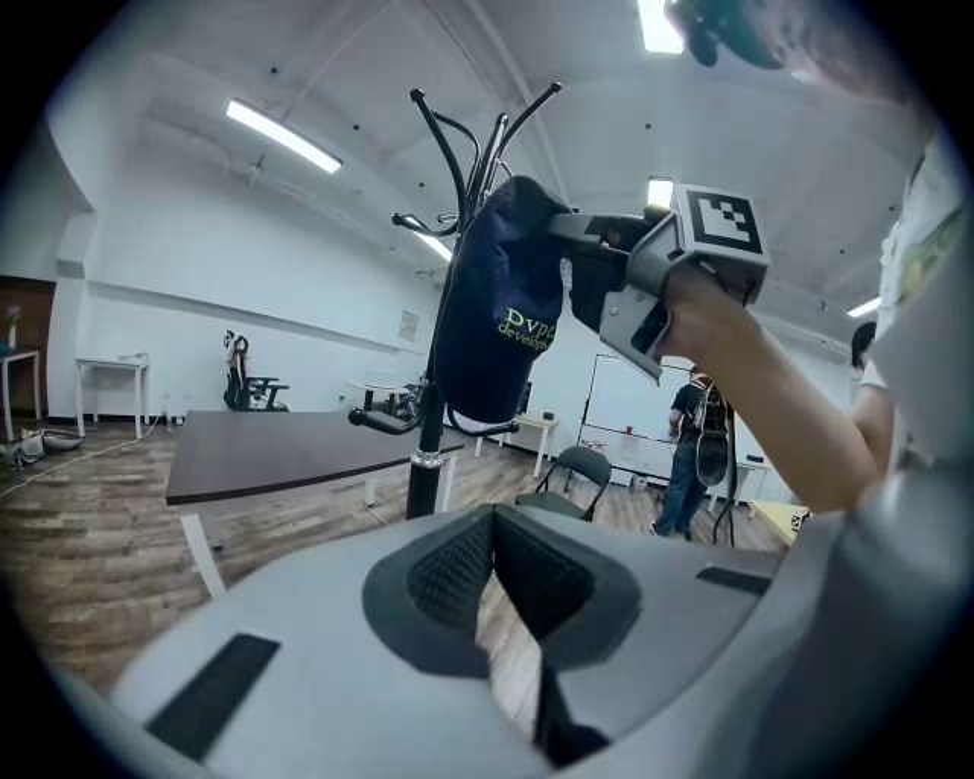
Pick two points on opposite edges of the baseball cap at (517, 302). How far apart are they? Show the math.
Physical size: about 10.8 cm
Opposite edges: (450, 285), (560, 314)
Apparent size = sqrt((560 - 450)^2 + (314 - 285)^2) = 114 px
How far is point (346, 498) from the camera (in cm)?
158.2
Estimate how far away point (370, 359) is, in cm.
387.4
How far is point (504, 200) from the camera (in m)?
0.185
